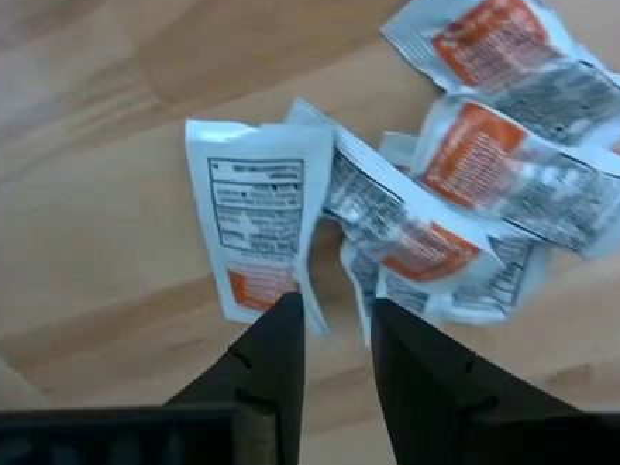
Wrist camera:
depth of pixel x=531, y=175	0.099m.
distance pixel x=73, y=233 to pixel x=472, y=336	0.129m.
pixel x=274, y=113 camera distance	0.107m.
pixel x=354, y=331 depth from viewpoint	0.149m.
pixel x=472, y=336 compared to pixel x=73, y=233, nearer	Pixel x=73, y=233.
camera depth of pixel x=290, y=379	0.069m.
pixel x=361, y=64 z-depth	0.103m.
